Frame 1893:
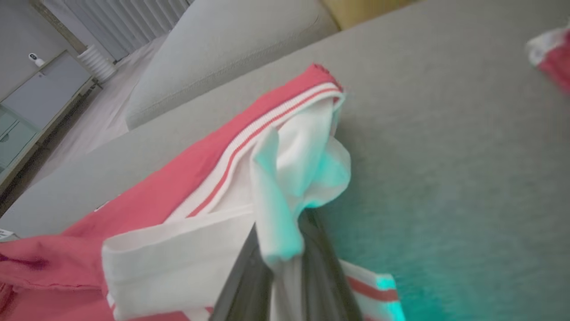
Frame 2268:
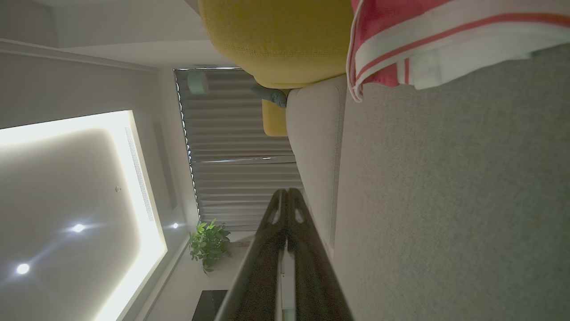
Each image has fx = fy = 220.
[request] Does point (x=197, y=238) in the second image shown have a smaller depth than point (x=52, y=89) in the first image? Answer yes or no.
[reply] No.
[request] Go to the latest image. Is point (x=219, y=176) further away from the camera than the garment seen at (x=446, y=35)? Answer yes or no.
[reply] Yes.
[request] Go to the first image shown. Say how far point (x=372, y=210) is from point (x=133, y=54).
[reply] 408.0 cm.
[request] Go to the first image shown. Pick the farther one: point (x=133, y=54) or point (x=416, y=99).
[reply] Point (x=133, y=54).
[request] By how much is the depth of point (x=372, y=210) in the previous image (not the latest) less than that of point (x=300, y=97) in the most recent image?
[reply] 112.1 cm.
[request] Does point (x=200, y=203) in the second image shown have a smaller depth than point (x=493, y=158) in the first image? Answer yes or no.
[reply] No.
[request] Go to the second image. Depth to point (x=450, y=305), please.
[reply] 15.3 cm.
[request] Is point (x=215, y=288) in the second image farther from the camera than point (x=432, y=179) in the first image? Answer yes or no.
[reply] Yes.
